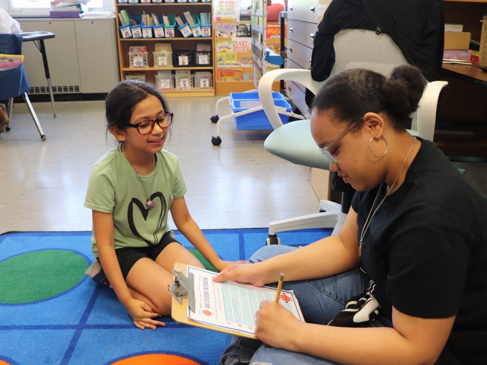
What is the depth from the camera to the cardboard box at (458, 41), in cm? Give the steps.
Edge pixels: (444, 40), (470, 40)
Physical size across the view ≈ 12.2 cm
Size in the image = 470 - 444 = 26 px
Focal length ≈ 470 px
Depth = focal length · physical size / size in the image = 470 · 12.2 / 26 = 220.5 cm
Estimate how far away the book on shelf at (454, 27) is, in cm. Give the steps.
Edge pixels: (444, 27), (463, 27)
Physical size across the view ≈ 8.8 cm
Size in the image = 463 - 444 = 19 px
Depth = focal length · physical size / size in the image = 470 · 8.8 / 19 = 217.7 cm
